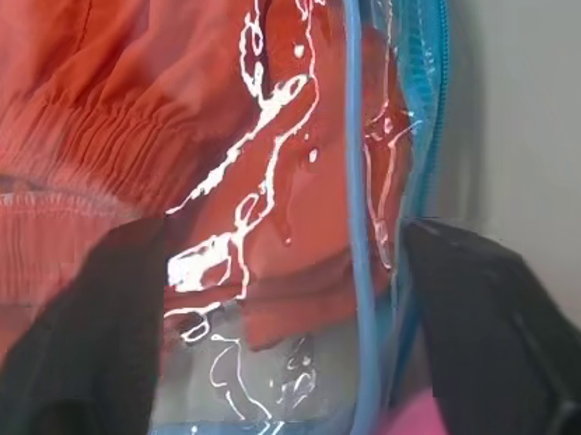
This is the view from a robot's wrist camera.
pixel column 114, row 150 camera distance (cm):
14.5
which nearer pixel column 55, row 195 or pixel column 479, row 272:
pixel column 479, row 272
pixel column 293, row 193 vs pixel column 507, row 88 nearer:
pixel column 293, row 193
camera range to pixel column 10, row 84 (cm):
15.4
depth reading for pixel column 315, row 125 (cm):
13.7
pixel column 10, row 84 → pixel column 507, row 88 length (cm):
14.3
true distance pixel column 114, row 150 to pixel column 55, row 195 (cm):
2.1
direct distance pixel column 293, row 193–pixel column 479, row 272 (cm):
6.5
